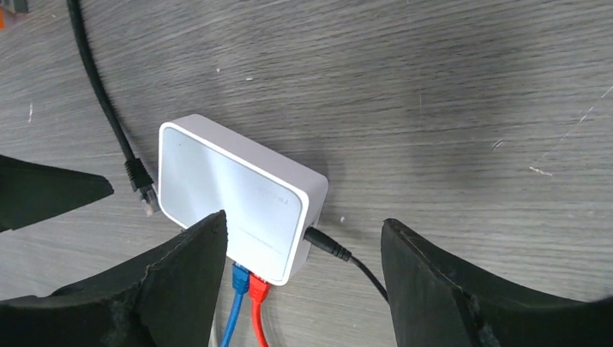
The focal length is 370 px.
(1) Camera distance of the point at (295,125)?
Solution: It's roughly 19.7 cm from the lens.
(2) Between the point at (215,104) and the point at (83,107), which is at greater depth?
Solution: I'd go with the point at (83,107).
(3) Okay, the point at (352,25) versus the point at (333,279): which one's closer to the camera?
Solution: The point at (352,25).
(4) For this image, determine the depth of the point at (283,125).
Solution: 20.0 cm from the camera.
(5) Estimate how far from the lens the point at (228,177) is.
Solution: Its depth is about 20.3 cm.
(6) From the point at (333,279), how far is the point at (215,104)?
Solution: They're about 12.6 cm apart.
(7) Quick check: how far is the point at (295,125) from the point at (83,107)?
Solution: approx 19.3 cm
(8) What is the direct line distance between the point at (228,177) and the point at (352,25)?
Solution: That's roughly 10.0 cm.
